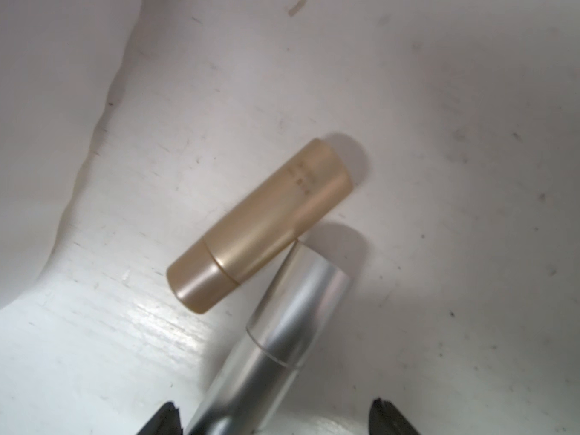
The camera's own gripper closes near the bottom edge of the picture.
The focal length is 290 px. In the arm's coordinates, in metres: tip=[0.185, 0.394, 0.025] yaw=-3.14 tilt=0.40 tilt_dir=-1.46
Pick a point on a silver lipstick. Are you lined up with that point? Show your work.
Silver lipstick: at (264, 354)
Going straight down, the gripper lands at: (277, 416)
Error right in the picture: about -0.004 m
Error up in the picture: about 0.021 m
Picture right, in the arm's axes = (cos(yaw), sin(yaw)) = (cos(-3.14), sin(-3.14)) = (-1.000, -0.002)
Picture up, in the arm's axes = (-sin(yaw), cos(yaw)) = (0.002, -1.000)
Move = error right * picture right + error up * picture up = -0.004 * (-1.000, -0.002) + 0.021 * (0.002, -1.000) = (0.004, -0.021) m
Goal = tip + move = (0.185, 0.394) + (0.004, -0.021) = (0.189, 0.373) m
Distance to move = sqrt(0.004^2 + (-0.021)^2) = 0.021 m
Lined up (within 0.02 m)? 0.021 >= 0.02, so no
